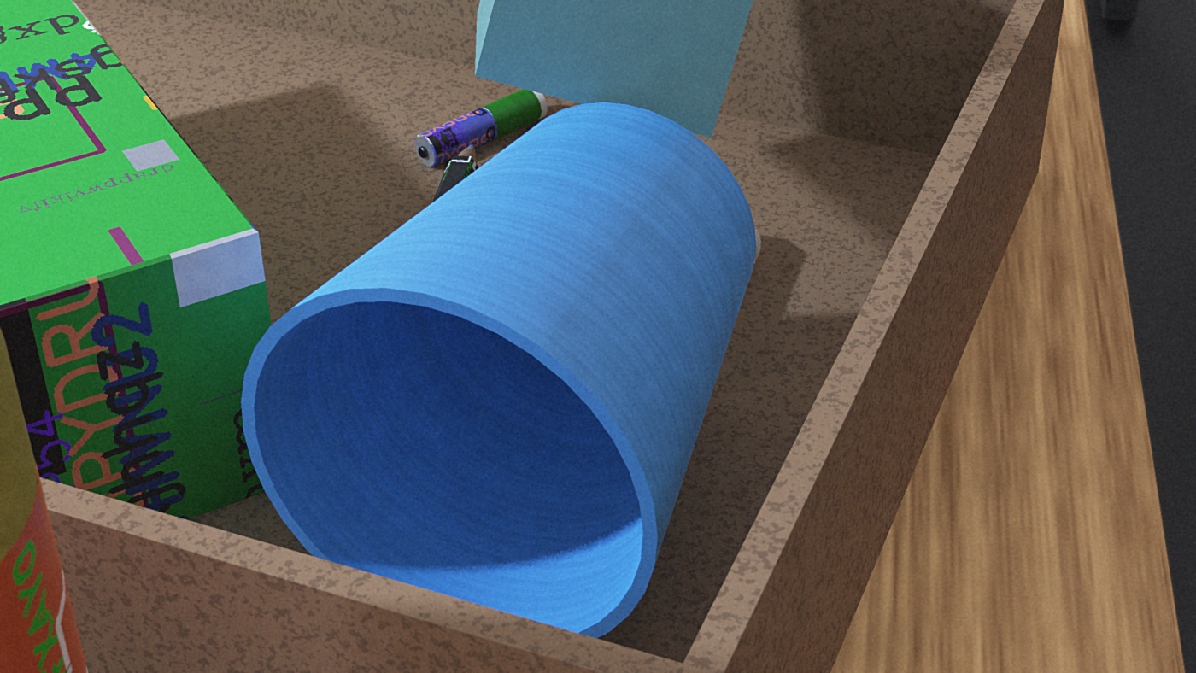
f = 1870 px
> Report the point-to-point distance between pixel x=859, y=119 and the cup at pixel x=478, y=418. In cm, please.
18.6 cm
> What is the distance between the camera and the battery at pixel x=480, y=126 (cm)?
55.9 cm
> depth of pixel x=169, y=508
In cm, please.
42.7 cm
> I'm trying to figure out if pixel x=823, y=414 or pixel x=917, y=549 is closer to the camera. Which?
pixel x=823, y=414
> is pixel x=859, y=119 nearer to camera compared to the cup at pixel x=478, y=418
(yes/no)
no
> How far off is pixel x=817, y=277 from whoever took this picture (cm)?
50.9 cm
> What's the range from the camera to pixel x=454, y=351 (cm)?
43.8 cm
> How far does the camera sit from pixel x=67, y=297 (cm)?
38.4 cm
